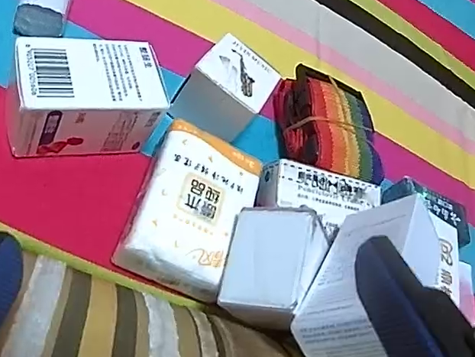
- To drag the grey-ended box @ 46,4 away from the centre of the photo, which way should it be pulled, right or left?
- Left
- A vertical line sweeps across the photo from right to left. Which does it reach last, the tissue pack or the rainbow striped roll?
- The tissue pack
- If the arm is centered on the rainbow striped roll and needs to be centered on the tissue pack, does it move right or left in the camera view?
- Left
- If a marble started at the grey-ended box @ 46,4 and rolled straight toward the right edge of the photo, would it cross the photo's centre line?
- Yes
